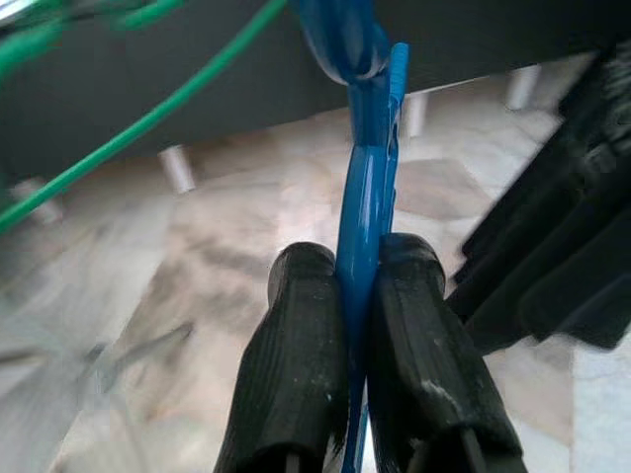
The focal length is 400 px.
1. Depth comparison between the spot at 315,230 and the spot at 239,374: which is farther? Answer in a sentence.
Given the spot at 315,230 and the spot at 239,374, the farther one from the lens is the spot at 315,230.
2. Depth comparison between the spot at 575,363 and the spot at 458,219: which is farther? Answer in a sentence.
Given the spot at 575,363 and the spot at 458,219, the farther one from the lens is the spot at 458,219.
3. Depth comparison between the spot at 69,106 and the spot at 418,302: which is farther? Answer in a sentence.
Given the spot at 69,106 and the spot at 418,302, the farther one from the lens is the spot at 69,106.
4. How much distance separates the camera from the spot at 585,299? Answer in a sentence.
In this image, the depth of the spot at 585,299 is roughly 32.3cm.
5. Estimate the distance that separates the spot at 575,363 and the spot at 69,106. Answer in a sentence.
The distance of the spot at 575,363 from the spot at 69,106 is about 115.0cm.
